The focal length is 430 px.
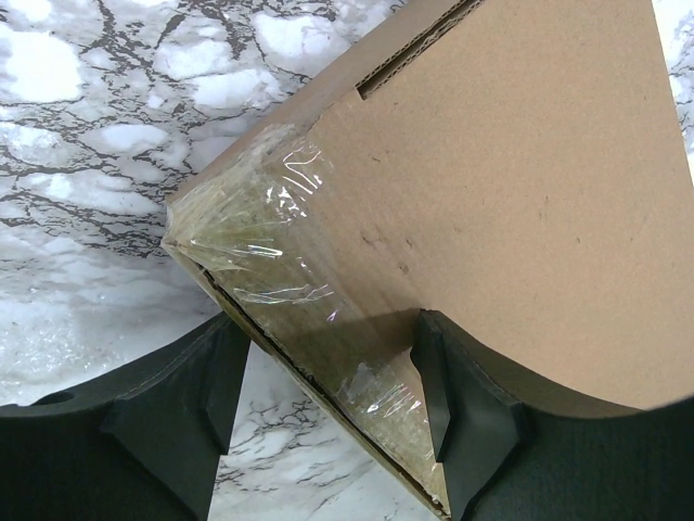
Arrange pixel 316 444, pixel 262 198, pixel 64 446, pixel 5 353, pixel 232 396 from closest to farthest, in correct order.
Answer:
pixel 64 446, pixel 262 198, pixel 232 396, pixel 5 353, pixel 316 444

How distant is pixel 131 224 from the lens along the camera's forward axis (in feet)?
0.51

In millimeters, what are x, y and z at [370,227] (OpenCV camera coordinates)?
(6, -11, 125)

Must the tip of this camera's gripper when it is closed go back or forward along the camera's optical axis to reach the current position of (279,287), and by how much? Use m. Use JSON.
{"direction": "back", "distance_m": 0.032}

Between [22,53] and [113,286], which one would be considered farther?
[113,286]

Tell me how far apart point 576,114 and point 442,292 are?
0.266 feet

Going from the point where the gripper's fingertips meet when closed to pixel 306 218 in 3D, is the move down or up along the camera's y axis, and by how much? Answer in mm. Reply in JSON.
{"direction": "up", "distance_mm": 32}

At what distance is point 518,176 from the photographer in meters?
0.15

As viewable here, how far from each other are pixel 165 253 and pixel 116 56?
0.229ft

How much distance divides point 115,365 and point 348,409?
0.10m

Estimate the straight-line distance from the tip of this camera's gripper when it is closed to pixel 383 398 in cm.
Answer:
3.2

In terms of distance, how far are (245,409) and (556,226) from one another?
0.504 ft

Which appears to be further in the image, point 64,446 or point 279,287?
point 279,287

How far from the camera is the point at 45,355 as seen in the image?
0.15m

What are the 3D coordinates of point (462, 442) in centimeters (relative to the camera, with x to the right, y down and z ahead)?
(2.5, 3.9, 9.4)

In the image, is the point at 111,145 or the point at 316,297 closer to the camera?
the point at 316,297

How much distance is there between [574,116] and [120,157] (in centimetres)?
16.3

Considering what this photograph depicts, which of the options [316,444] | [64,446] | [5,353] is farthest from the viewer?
[316,444]

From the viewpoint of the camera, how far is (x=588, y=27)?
14.4 centimetres

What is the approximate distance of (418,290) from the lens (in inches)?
5.48

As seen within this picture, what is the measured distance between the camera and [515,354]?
169mm

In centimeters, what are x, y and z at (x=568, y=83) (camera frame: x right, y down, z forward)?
(7.6, -6.4, 14.7)

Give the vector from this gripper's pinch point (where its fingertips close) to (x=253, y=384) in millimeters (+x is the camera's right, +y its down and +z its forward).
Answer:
(-37, 35, 43)

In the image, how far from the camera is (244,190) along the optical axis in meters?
0.11

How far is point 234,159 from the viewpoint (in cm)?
11.3

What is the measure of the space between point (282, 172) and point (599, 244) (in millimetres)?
138

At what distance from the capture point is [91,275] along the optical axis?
0.508 ft
